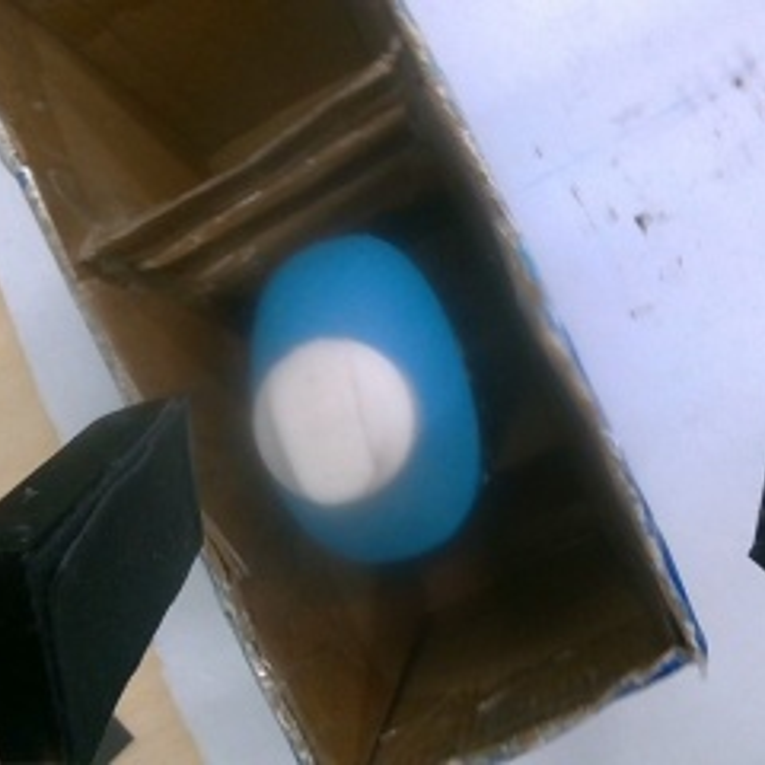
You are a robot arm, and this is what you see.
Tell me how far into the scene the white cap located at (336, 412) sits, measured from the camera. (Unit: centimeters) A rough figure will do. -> 13 centimeters
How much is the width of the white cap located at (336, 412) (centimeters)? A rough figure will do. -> 3 centimeters
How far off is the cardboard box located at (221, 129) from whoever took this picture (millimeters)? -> 320 millimeters
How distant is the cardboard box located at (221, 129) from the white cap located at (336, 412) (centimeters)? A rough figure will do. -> 24 centimeters
